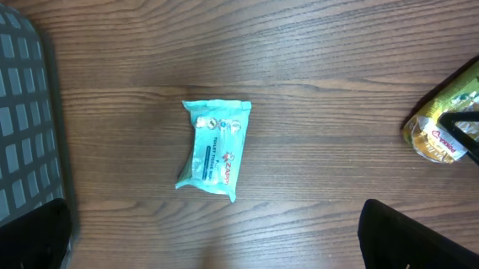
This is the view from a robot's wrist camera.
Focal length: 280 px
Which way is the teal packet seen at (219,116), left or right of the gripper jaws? right
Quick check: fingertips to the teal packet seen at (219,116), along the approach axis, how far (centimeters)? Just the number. 23.8
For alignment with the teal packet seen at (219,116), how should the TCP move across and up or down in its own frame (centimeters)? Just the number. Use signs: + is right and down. (1.1, 7.8)
